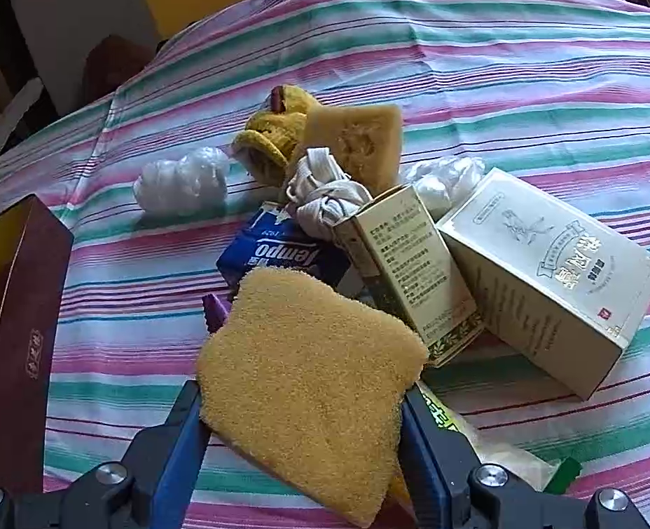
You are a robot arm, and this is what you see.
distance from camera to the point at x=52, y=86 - 0.89 m
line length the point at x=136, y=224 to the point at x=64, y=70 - 0.89 m
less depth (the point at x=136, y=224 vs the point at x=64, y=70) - the point at x=136, y=224
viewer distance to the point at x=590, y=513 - 0.06 m
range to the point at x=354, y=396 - 0.11 m
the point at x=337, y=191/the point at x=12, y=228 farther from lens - the point at x=12, y=228
